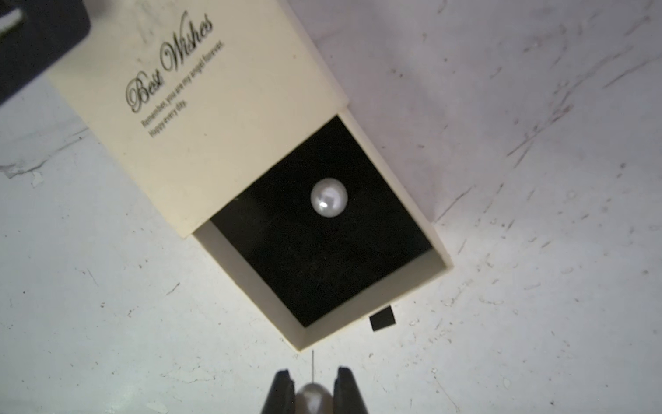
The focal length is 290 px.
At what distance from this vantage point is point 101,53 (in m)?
0.10

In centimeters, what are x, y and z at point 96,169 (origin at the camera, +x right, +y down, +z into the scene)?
(-12.6, -1.9, 14.9)

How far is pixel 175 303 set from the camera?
17.1 cm

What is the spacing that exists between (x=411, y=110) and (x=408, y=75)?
0.040ft

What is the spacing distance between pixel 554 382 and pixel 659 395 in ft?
0.15

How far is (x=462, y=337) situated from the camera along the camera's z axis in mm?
155

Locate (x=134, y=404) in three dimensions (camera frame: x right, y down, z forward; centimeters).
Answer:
(-14.8, 13.8, 20.6)

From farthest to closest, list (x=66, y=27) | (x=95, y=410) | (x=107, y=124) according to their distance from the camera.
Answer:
1. (x=95, y=410)
2. (x=107, y=124)
3. (x=66, y=27)

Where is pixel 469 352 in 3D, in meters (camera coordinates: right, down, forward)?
(0.072, 0.071, 0.158)

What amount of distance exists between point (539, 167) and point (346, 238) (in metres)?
0.08

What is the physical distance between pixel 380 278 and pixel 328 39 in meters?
0.09

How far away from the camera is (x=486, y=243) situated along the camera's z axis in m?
0.14

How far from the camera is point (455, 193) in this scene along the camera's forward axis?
13.3 centimetres

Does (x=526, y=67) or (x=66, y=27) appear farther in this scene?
(x=526, y=67)

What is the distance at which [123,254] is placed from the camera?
16.5cm

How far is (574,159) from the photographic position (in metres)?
0.12

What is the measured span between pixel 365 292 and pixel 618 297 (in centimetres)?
11.4

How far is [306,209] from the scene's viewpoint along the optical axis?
121 millimetres

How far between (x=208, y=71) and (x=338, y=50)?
53mm

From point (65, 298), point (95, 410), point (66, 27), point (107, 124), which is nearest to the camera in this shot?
point (66, 27)

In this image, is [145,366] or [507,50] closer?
[507,50]

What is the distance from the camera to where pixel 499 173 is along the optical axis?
0.13 metres

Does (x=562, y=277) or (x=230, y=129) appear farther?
(x=562, y=277)
